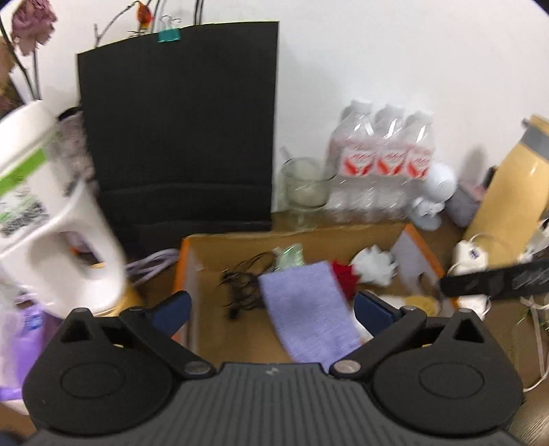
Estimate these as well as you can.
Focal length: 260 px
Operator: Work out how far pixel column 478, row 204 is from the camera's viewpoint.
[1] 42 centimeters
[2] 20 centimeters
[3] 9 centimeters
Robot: 1
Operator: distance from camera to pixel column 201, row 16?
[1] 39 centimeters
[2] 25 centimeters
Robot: 2
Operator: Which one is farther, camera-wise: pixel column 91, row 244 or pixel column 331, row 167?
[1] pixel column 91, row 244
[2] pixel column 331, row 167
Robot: 2
